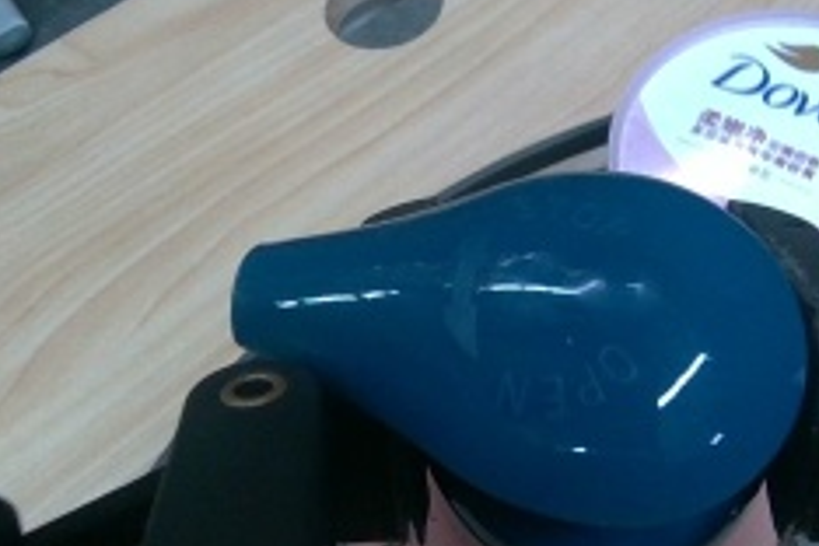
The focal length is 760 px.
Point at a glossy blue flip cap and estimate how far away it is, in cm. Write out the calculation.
Position in the image: (554, 320)
Edges: (271, 355), (803, 355)
Size in the image = 803 - 271 = 532 px
Actual size ≈ 5.5 cm
Distance from the camera = focal length × actual size / size in the image = 760 × 5.5 / 532 = 7.9 cm
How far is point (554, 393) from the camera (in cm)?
7.3
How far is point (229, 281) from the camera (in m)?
0.260
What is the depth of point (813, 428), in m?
0.079
